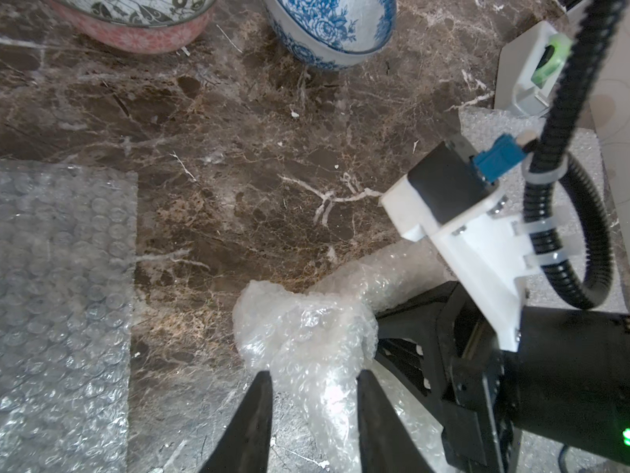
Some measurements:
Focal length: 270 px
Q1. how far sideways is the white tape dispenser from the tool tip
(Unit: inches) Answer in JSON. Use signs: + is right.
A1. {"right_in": 10.7}

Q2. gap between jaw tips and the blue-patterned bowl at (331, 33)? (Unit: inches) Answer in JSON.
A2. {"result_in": 10.9}

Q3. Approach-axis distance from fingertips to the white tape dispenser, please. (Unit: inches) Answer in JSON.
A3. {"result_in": 12.4}

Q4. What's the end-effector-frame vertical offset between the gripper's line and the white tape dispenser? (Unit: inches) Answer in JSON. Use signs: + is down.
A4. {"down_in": -4.3}

